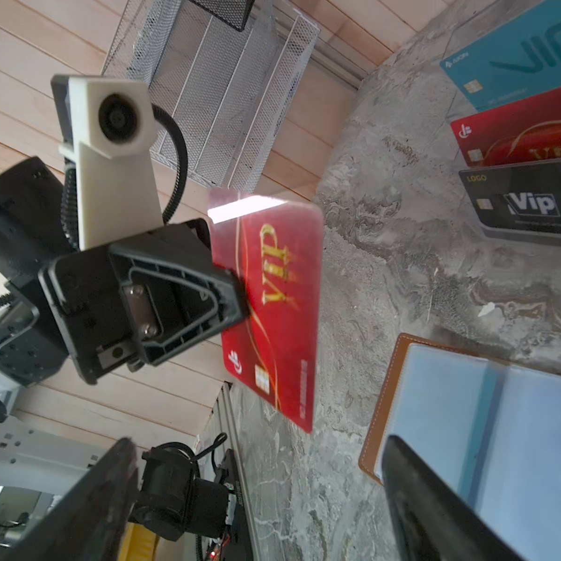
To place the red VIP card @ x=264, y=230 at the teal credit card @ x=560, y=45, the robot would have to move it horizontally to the right in the image.
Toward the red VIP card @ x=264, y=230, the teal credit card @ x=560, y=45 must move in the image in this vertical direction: down.
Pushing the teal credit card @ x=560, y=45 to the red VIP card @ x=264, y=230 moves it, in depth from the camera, closer
